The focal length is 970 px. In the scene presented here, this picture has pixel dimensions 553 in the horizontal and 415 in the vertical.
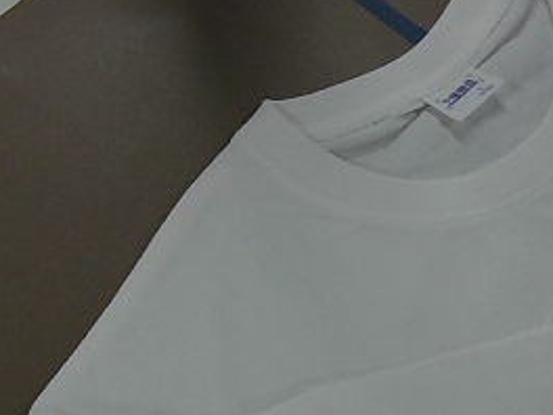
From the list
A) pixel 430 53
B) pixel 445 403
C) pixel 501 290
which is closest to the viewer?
pixel 445 403

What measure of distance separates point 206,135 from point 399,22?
113 mm

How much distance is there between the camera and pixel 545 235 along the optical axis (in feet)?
1.40

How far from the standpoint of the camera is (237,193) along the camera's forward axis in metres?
0.45

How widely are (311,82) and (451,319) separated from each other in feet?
0.46

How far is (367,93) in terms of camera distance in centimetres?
47.3

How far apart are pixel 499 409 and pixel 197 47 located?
9.08 inches

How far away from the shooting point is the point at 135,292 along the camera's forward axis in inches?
16.67

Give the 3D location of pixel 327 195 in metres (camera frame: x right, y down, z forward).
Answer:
(0.023, -0.005, 0.444)

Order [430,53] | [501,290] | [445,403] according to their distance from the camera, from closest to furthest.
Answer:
[445,403] → [501,290] → [430,53]

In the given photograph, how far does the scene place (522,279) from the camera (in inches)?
16.43

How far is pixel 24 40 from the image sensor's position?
50.0 cm

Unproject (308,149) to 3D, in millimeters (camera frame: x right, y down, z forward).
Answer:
(15, -26, 456)

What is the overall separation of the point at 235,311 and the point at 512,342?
0.384ft

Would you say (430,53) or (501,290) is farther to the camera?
(430,53)

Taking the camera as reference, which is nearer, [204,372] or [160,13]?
[204,372]

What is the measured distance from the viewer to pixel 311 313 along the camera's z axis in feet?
1.36

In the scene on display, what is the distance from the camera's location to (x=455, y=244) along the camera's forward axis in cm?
42.8

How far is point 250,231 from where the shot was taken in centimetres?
43.6

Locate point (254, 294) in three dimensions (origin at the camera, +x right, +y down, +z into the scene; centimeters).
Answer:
(-1.0, 3.8, 42.0)

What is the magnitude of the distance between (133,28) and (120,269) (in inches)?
5.34
